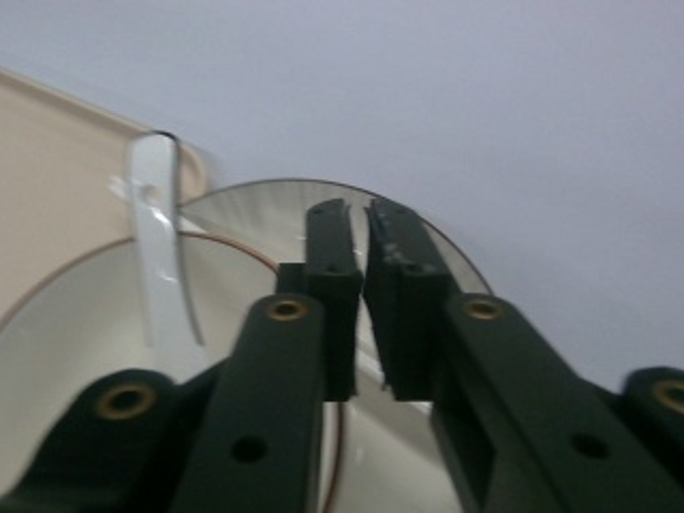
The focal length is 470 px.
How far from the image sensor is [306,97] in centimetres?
26.9

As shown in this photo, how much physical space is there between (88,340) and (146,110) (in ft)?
0.565

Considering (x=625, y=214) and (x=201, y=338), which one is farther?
(x=625, y=214)

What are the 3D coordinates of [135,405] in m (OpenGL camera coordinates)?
(-0.027, -0.019, -0.060)

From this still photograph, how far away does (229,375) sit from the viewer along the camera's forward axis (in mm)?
61

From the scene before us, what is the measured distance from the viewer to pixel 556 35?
270 mm

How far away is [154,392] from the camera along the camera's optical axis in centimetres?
6.1

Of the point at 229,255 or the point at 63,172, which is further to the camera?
the point at 63,172

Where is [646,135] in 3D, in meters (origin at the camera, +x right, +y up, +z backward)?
(0.151, 0.060, -0.233)

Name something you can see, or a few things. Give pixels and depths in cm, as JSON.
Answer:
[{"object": "bowl", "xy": [71, 353], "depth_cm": 15.4}]

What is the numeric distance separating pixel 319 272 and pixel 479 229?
0.508 feet

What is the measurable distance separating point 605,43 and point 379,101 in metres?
0.131

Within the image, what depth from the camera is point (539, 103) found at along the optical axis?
249mm

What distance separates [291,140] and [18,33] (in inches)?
9.72

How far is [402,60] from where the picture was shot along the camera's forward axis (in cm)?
27.6

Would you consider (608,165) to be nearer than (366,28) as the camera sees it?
Yes

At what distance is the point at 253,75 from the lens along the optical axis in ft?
0.925

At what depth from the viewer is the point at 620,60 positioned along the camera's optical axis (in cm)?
25.6
